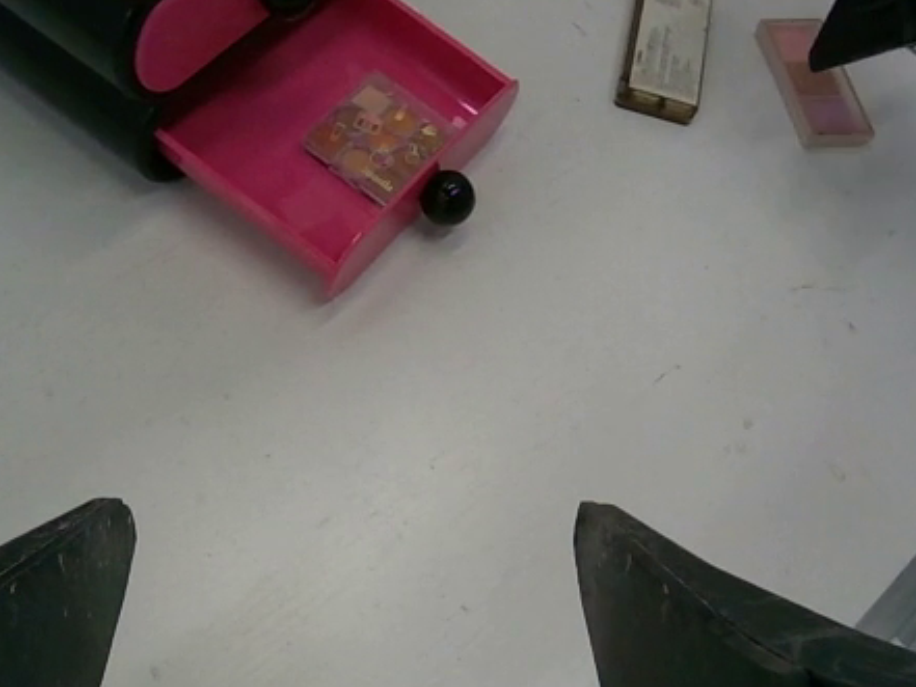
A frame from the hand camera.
[request] What's the sideways correction so the jaws line up with the open bottom drawer located at (266, 171)?
A: 2.4 inches to the left
B: 2.4 inches to the right
[reply] A: 2.4 inches to the left
[request] How far off is the small square palette located at (379, 131) from the hand's fingertips?
A: 14.9 inches
B: 9.5 inches
C: 6.1 inches
D: 3.9 inches
[reply] A: 14.9 inches
[request] find the forward offset of the open bottom drawer located at (266, 171) from the fingertips along the gripper's axis
A: 22.6 inches
B: 12.8 inches
[reply] B: 12.8 inches
